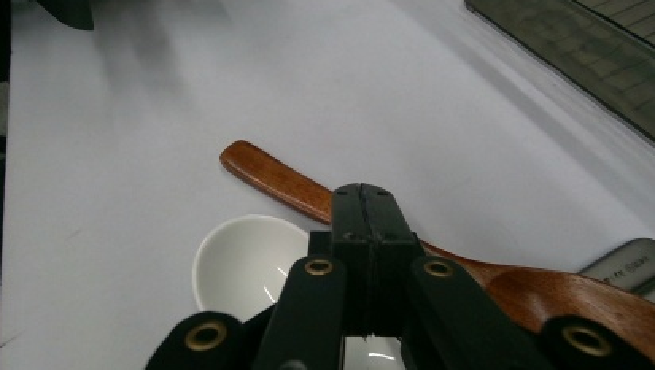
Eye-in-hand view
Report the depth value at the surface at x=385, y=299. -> About 0.073 m from the camera.
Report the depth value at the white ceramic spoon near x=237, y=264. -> About 0.115 m from the camera.
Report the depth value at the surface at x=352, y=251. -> About 0.073 m from the camera.
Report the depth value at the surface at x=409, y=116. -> About 0.164 m from the camera.
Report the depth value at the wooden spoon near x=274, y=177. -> About 0.146 m from the camera.
